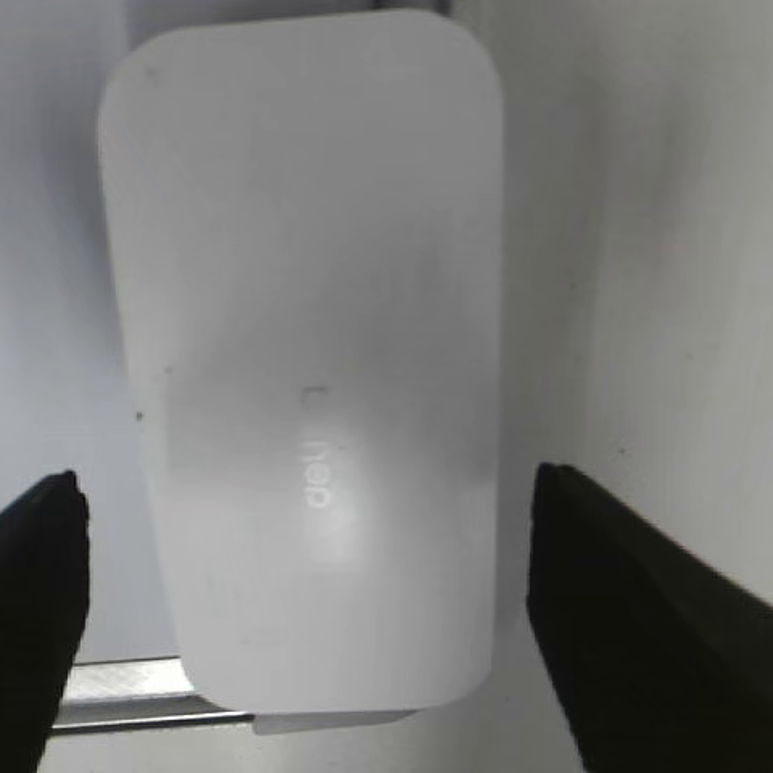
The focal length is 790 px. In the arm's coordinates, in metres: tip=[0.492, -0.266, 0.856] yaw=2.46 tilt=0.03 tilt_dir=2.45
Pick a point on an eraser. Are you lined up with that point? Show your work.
Eraser: at (305, 322)
Where the gripper would land: (302, 455)
Error right in the picture ≈ 0.001 m
Error up in the picture ≈ 0.024 m
Picture right, in the arm's axes = (cos(yaw), sin(yaw)) = (cos(2.46), sin(2.46)) = (-0.777, 0.630)
Picture up, in the arm's axes = (-sin(yaw), cos(yaw)) = (-0.630, -0.777)
Move = error right * picture right + error up * picture up = 0.001 * (-0.777, 0.630) + 0.024 * (-0.630, -0.777) = (-0.016, -0.018) m
Target = tip + move = (0.492, -0.266) + (-0.016, -0.018) = (0.476, -0.284) m
Length of the move = sqrt((-0.016)^2 + (-0.018)^2) = 0.024 m
Lined up (within 0.02 m)? 0.024 >= 0.02, so no
